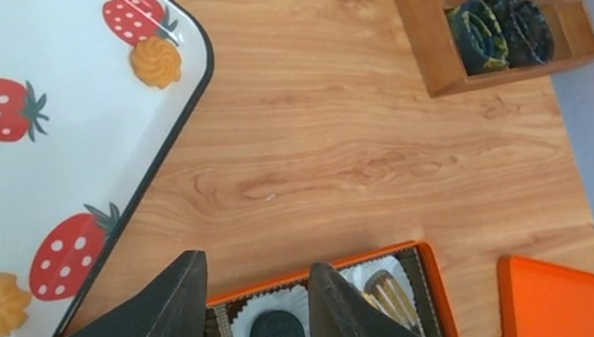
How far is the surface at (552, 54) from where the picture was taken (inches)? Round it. 27 in
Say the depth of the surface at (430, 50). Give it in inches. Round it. 25 in
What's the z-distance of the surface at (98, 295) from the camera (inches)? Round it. 14 in
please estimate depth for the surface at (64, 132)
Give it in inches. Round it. 15 in
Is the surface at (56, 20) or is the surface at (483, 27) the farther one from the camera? The surface at (483, 27)
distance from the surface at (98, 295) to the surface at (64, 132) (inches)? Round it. 5 in
